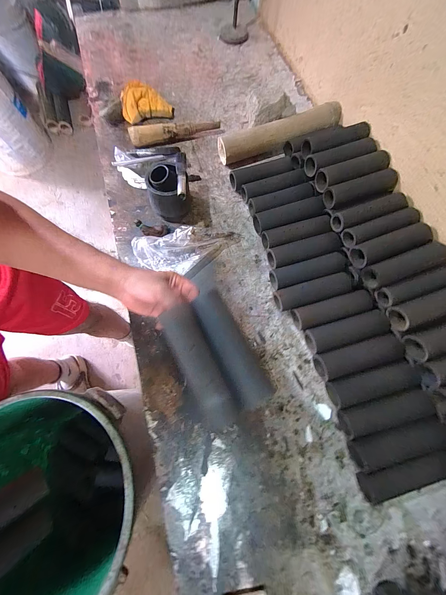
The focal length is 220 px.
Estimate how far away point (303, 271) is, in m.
0.540
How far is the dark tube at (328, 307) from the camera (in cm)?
52.8
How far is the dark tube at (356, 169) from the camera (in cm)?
59.5
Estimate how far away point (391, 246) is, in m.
0.512
